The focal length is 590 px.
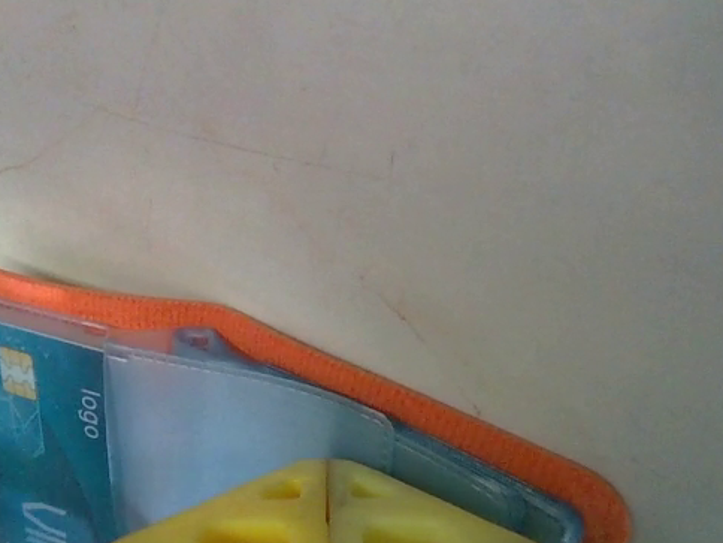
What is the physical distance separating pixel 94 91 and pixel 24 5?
0.085ft

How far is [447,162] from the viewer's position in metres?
0.08

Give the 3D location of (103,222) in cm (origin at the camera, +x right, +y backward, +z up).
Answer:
(-5.4, -11.8, 1.0)

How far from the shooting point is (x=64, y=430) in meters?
0.11

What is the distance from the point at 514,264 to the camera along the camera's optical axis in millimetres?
75

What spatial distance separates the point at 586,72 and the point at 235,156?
0.175 ft

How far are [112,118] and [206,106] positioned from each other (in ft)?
0.08

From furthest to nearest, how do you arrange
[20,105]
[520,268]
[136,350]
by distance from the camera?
1. [20,105]
2. [136,350]
3. [520,268]

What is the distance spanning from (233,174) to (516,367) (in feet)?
0.17

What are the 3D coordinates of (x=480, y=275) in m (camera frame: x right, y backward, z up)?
(0.015, -0.077, -0.001)

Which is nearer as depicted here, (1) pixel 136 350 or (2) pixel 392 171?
(2) pixel 392 171

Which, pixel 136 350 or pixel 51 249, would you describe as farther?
pixel 51 249

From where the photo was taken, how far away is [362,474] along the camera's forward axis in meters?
0.08

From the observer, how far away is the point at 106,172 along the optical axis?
11.3 centimetres

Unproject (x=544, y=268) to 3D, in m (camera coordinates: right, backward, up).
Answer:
(0.022, -0.073, 0.000)

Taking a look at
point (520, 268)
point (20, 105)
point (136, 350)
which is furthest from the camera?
point (20, 105)

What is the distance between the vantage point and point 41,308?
0.11m

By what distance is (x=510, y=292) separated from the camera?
7.6 cm

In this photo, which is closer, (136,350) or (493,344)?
(493,344)

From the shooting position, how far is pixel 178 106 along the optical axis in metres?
0.10

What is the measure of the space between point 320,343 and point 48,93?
0.08m

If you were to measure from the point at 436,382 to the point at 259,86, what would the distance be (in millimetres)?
51

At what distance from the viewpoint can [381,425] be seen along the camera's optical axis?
8.9 cm
